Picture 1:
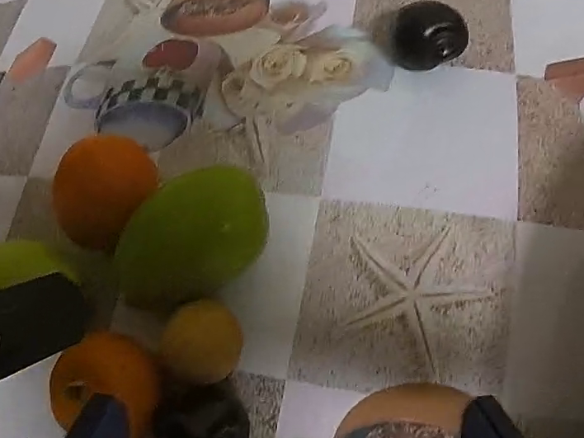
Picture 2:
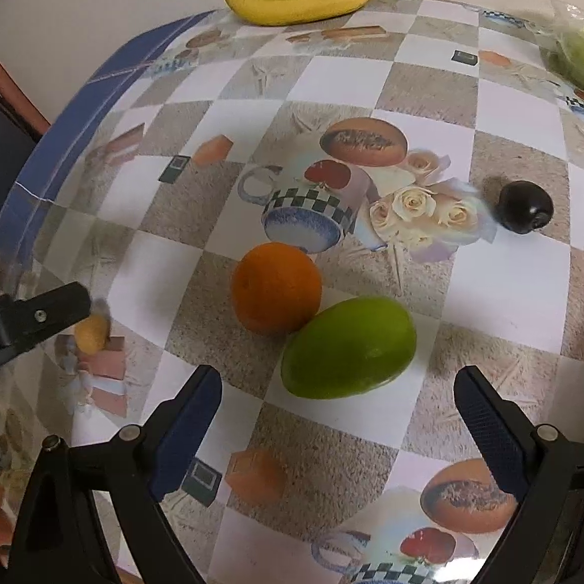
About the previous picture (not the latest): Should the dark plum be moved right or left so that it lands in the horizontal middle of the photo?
Right

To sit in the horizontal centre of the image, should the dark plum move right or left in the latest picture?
Left

